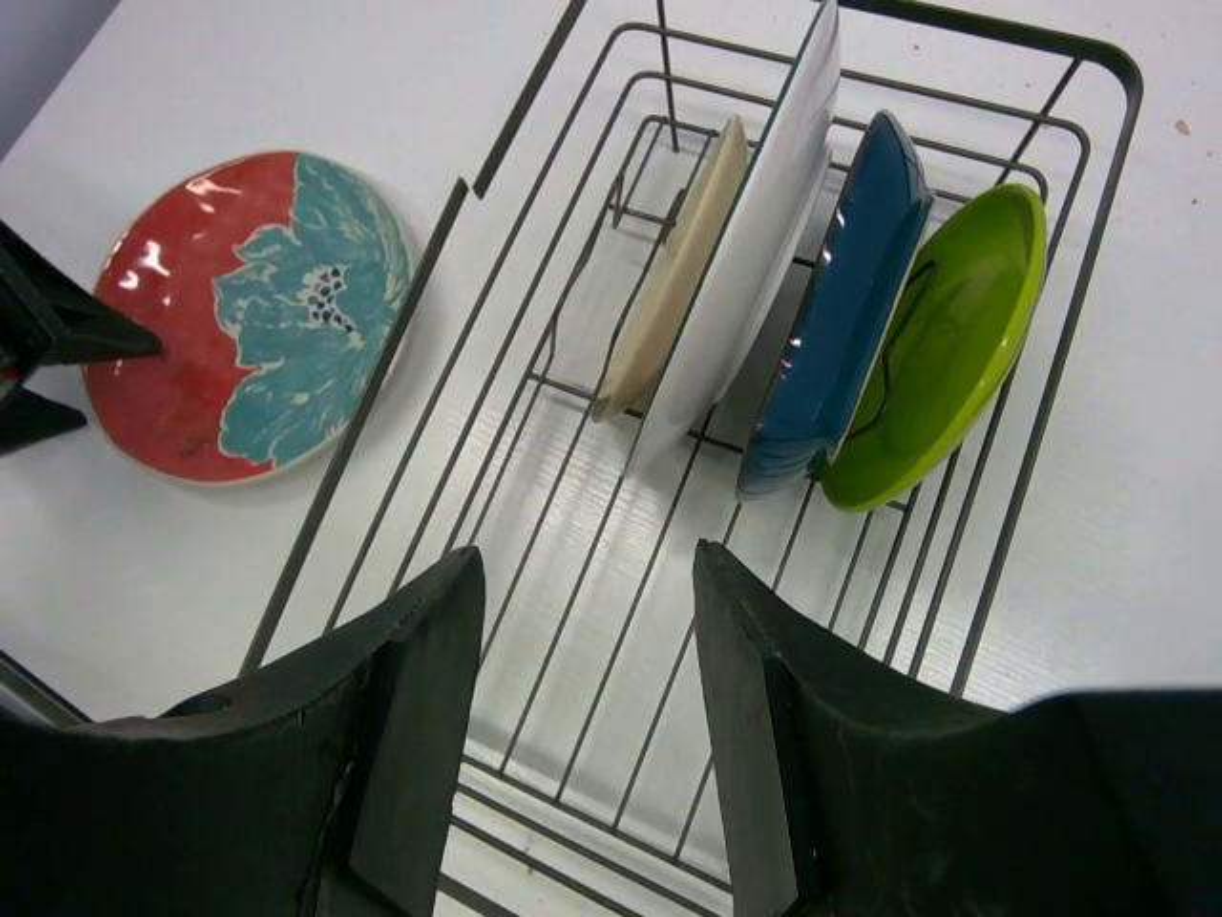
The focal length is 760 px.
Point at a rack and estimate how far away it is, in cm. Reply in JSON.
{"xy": [587, 788], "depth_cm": 36.1}
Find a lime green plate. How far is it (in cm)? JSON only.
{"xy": [965, 310], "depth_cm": 30.7}
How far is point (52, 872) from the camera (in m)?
0.041
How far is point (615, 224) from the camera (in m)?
0.439
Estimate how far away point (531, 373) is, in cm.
41.3
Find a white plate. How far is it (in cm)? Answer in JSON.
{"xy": [778, 195], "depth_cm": 23.4}
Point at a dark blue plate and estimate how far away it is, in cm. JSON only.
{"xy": [881, 214], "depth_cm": 26.1}
